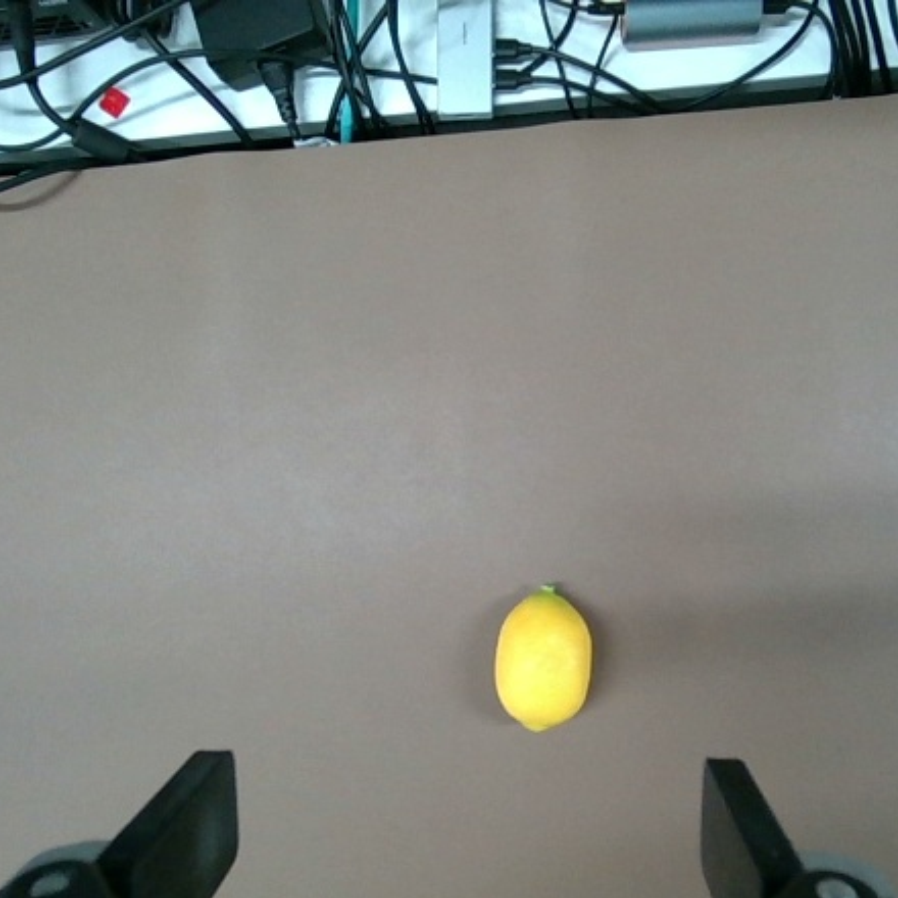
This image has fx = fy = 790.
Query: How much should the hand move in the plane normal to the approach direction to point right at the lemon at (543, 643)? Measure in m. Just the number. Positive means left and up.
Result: [-0.024, -0.056]
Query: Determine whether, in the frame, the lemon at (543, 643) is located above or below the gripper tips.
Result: above
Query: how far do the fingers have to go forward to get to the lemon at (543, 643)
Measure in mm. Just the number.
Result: 323
